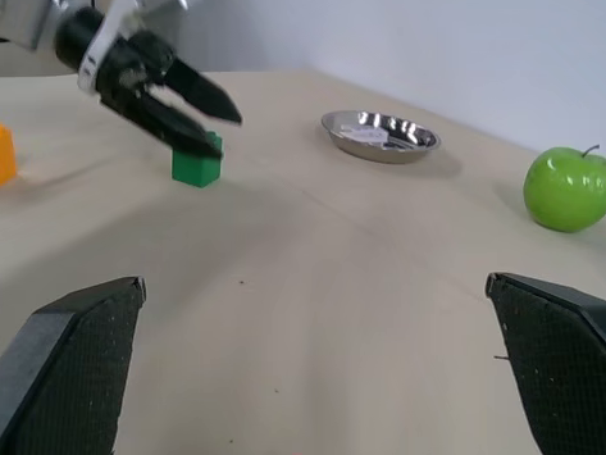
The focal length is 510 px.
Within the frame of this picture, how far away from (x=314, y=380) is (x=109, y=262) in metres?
0.154

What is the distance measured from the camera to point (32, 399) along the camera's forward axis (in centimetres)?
5.9

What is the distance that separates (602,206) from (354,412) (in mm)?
331

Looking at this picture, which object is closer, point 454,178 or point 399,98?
point 454,178

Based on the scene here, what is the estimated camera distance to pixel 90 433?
0.073 metres

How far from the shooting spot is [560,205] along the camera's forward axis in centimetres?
44.8

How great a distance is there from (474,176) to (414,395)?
14.49 inches

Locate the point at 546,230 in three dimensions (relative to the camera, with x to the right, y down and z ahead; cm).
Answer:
(21.8, 0.2, 45.4)

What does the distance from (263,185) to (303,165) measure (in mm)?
74

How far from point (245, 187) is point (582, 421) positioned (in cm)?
38.8

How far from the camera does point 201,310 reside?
0.936ft

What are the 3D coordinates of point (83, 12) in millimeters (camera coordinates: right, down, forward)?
(-161, -158, 374)

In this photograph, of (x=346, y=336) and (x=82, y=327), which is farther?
(x=346, y=336)

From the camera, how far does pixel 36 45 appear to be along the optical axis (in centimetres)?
37.4

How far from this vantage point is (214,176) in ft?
1.459

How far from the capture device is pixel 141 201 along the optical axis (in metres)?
0.392

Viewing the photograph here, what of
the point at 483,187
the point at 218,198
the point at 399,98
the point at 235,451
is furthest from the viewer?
the point at 399,98

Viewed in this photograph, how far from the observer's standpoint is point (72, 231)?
1.120 ft

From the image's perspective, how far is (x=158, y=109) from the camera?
1.217ft

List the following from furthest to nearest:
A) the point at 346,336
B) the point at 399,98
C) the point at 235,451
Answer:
the point at 399,98
the point at 346,336
the point at 235,451

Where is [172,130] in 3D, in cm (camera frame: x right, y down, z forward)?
(-9.5, -7.1, 37.2)

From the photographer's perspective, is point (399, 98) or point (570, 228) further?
point (399, 98)

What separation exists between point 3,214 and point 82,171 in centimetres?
9.1
